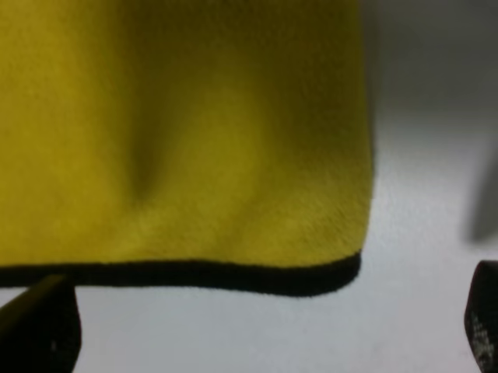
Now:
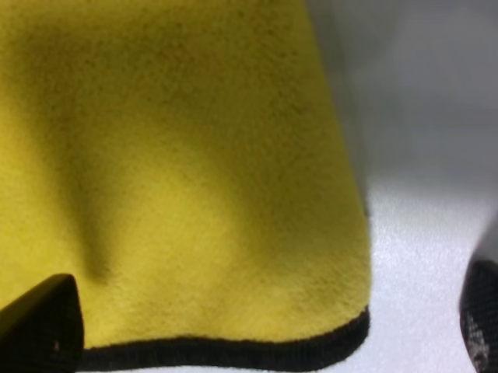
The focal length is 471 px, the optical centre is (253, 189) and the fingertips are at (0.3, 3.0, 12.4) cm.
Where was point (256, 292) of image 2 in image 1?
[271, 223]
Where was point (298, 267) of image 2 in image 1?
[310, 204]
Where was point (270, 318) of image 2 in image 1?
[279, 246]
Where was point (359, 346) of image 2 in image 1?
[350, 282]
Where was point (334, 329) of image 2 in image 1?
[332, 261]
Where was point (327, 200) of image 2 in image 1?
[344, 148]
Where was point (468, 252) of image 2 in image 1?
[461, 209]
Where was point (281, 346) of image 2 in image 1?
[284, 272]
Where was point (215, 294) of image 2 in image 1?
[232, 224]
